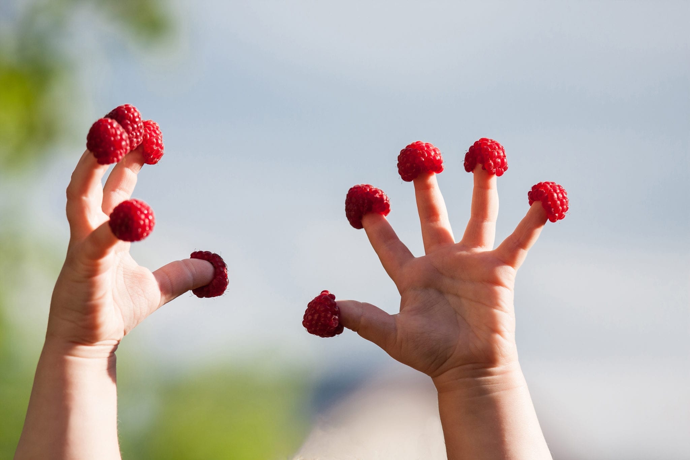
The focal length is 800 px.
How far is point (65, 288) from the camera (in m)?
0.367
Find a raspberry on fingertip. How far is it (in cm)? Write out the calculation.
Pixel: (365, 203)
Endpoints: (345, 211), (385, 195)
Size in pixels = √((385 - 345)² + (211 - 195)²) = 43 px
Physical size ≈ 2.3 cm
Distance = focal length · physical size / size in pixels = 800 · 2.3 / 43 = 42.8 cm
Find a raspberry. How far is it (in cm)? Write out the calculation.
Pixel: (132, 220)
Endpoints: (110, 225), (153, 216)
Size in pixels = √((153 - 110)² + (225 - 216)²) = 44 px
Physical size ≈ 1.9 cm
Distance = focal length · physical size / size in pixels = 800 · 1.9 / 44 = 34.5 cm
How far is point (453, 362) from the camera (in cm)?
40.0
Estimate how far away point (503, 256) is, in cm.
40.4
